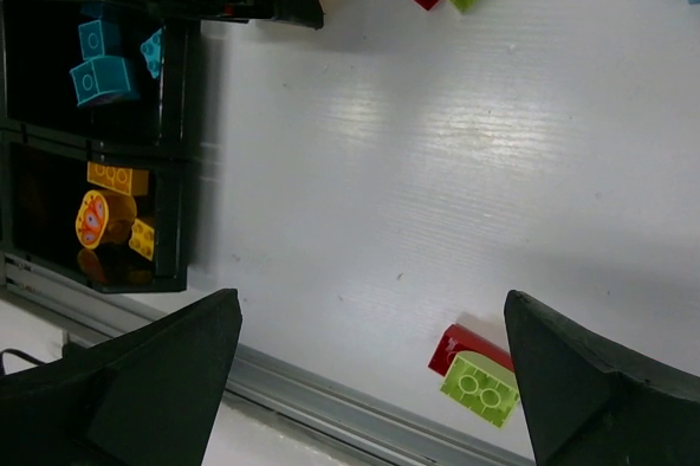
### How far ahead, along the approach direction, is the cyan lego seen at (103,79) from the gripper fingers?
[A] 41.0 centimetres [B] 58.9 centimetres [C] 84.7 centimetres [D] 28.5 centimetres
D

### Which way should I jog the tool to line it up with the red lego seen at (458,340), left or right?
[A] left [B] right
B

### In which direction and by how much should the end effector translate sideways to align with the cyan lego seen at (103,79)?
[A] right by 24.7 centimetres [B] left by 24.7 centimetres
B

